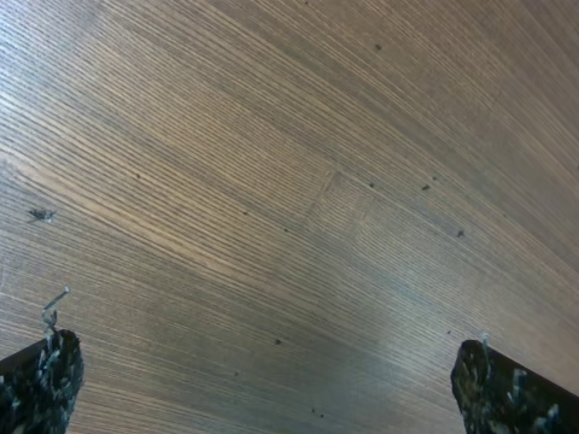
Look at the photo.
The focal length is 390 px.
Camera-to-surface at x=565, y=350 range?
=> 389 mm.
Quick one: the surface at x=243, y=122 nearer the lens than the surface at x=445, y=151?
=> Yep.
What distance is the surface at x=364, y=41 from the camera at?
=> 257 mm.
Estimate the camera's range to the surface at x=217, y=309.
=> 247 mm.
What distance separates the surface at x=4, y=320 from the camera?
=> 202 mm.
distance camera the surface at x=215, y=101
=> 227 mm.
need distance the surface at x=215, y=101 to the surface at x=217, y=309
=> 127 mm.
